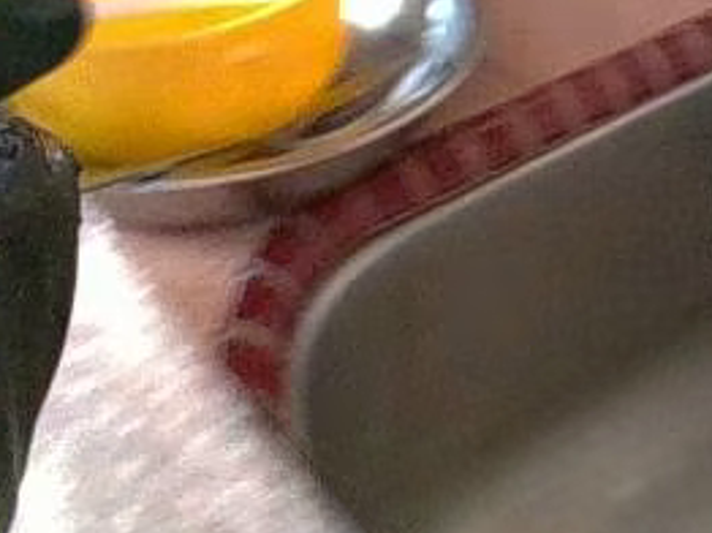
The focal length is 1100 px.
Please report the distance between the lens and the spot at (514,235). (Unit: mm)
328
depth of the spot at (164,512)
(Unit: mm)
181
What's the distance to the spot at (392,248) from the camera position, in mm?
300
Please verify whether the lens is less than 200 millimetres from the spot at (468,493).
no
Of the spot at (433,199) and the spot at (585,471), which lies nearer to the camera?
spot at (433,199)
